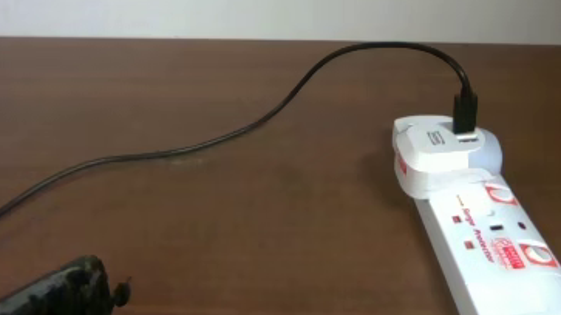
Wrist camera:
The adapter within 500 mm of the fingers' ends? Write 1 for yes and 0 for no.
1
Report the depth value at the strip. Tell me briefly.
Roughly 291 mm from the viewpoint.
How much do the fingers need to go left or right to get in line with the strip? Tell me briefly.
Close to 81 mm right.
